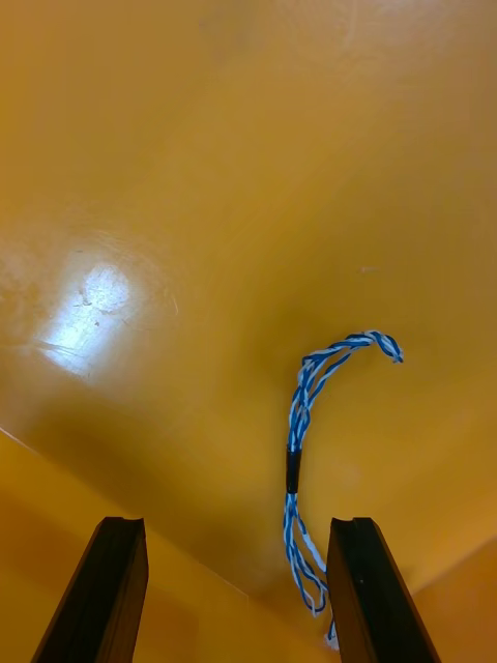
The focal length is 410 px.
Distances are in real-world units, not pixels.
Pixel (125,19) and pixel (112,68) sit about 1.3 cm from each other.
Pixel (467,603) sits 16.2 cm from the camera.
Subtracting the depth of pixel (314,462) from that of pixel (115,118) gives -3.6 cm.
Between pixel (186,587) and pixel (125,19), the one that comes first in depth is pixel (125,19).
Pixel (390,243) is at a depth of 13.0 cm.
